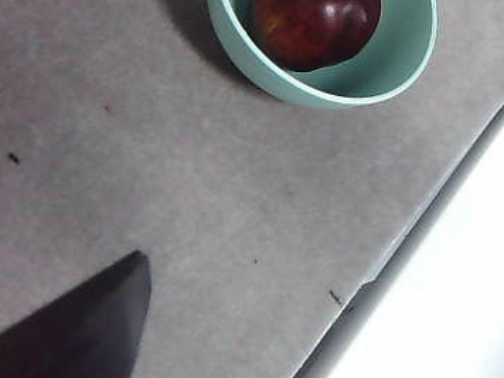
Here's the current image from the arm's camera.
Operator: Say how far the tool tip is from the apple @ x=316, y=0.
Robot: 18.9 cm
